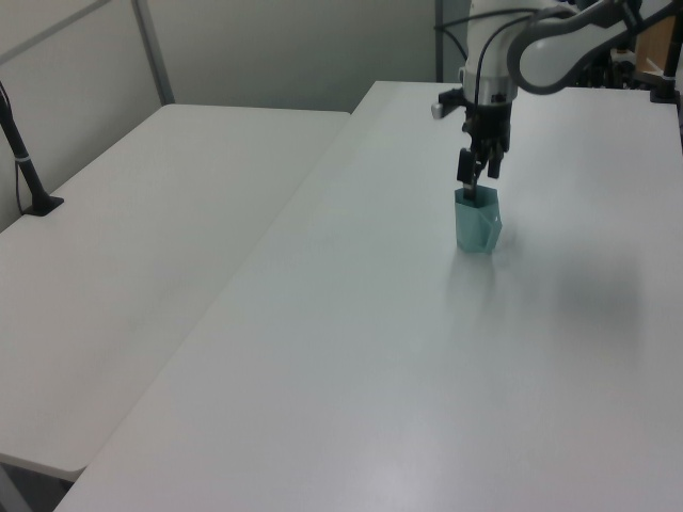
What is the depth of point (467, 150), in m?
1.085
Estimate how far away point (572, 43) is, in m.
0.883
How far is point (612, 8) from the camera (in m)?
0.853
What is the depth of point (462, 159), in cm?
109.6
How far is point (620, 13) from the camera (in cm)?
85.2
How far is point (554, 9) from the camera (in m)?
0.968
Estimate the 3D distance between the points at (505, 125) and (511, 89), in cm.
6.5
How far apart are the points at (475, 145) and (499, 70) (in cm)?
13.5
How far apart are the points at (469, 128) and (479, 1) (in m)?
0.207
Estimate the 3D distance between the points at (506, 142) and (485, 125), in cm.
11.7
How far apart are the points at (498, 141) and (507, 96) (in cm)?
10.1
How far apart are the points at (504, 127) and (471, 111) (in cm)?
6.2
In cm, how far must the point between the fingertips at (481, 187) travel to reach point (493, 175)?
4.3
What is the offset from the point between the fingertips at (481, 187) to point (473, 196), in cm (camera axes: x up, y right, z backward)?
-2.1, -2.4, 4.0
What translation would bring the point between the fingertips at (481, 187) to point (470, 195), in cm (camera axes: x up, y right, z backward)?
-2.0, -3.0, 4.5
